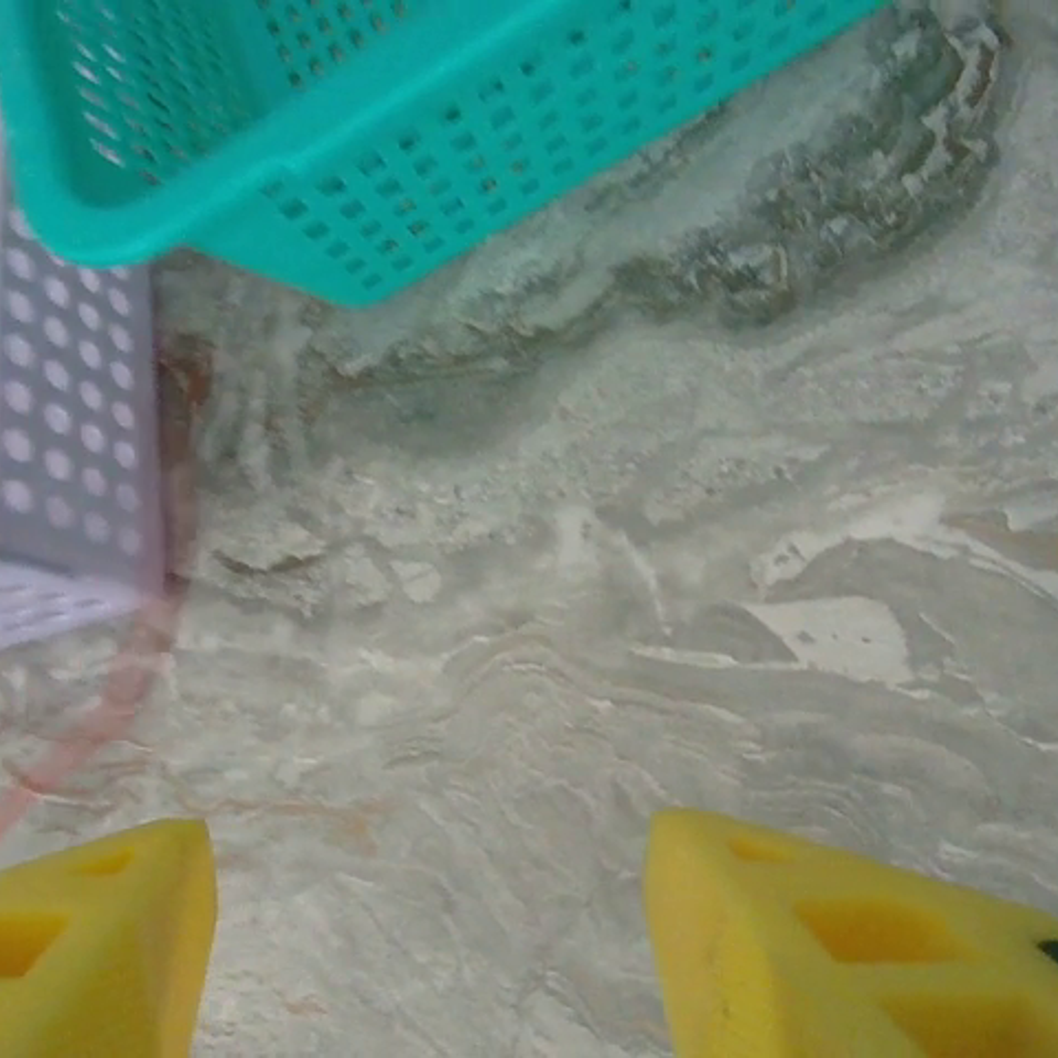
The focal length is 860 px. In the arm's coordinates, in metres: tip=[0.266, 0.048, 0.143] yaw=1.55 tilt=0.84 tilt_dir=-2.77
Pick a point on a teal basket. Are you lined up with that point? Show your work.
Teal basket: pixel (373, 133)
Where the gripper would land if it went straight down: (640, 828)
Error right in the picture ≈ -0.022 m
Error up in the picture ≈ 0.132 m
Picture right, in the arm's axes = (cos(yaw), sin(yaw)) = (cos(1.55), sin(1.55)) = (0.021, 1.000)
Picture up, in the arm's axes = (-sin(yaw), cos(yaw)) = (-1.000, 0.021)
Move = error right × picture right + error up × picture up = -0.022 × (0.021, 1.000) + 0.132 × (-1.000, 0.021) = (-0.132, -0.019) m
Target = tip + move = (0.266, 0.048) + (-0.132, -0.019) = (0.134, 0.029) m
Distance to move = √((-0.132)² + (-0.019)²) = 0.133 m
Lined up (within 0.02 m)? 0.133 ≥ 0.02, so no
